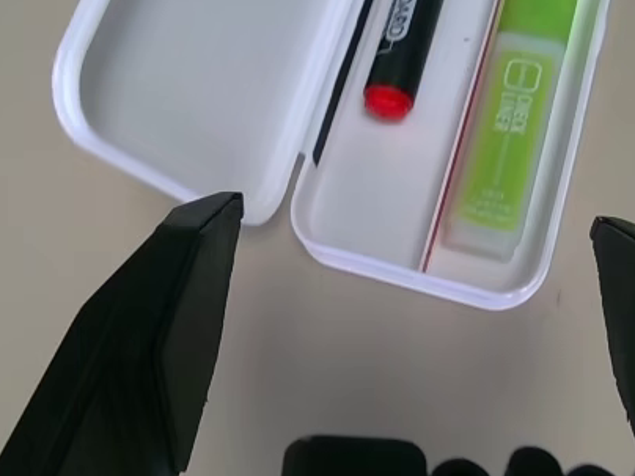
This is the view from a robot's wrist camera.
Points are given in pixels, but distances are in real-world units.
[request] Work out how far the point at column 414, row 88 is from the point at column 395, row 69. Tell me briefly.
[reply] Just about 1.0 cm.
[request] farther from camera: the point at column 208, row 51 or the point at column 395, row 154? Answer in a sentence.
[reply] It would be the point at column 395, row 154.
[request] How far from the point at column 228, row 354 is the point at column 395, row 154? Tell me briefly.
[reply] About 8.9 cm.
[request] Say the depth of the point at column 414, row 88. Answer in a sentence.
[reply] That's 21.6 cm.
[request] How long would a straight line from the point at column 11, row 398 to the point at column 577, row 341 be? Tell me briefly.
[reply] Just about 19.2 cm.
